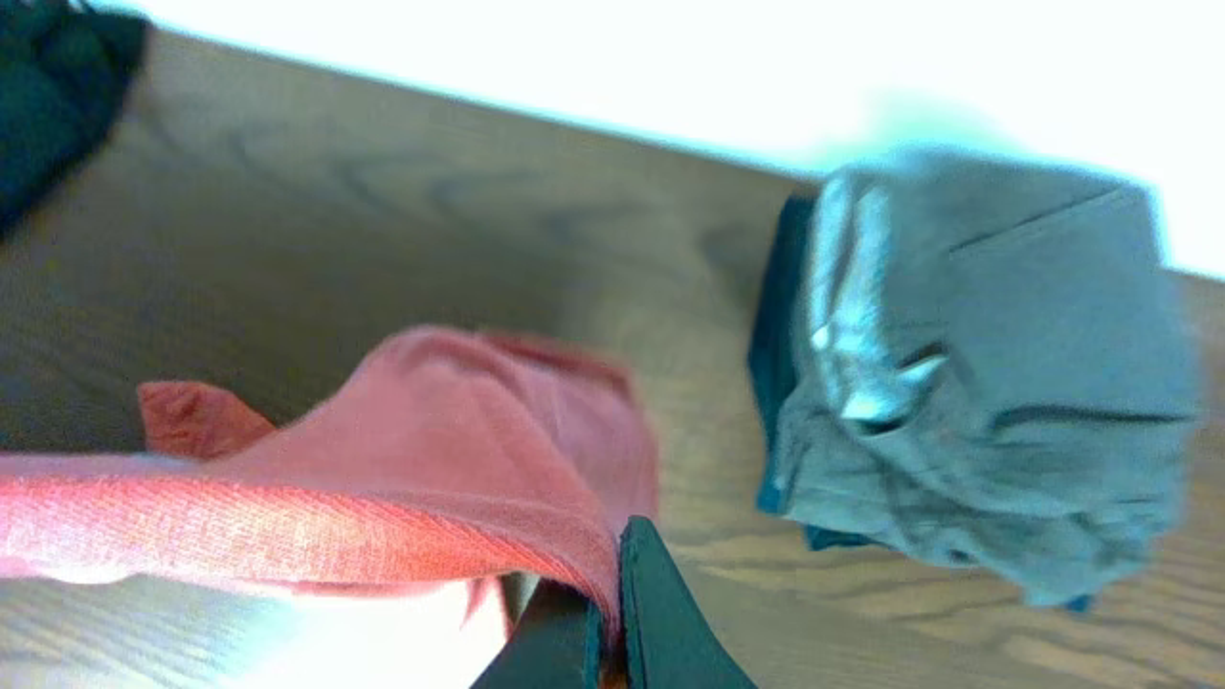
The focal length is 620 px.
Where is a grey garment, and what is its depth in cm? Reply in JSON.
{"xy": [988, 414], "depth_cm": 42.4}
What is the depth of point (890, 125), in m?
0.471
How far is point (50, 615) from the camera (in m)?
0.453
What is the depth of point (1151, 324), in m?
0.402
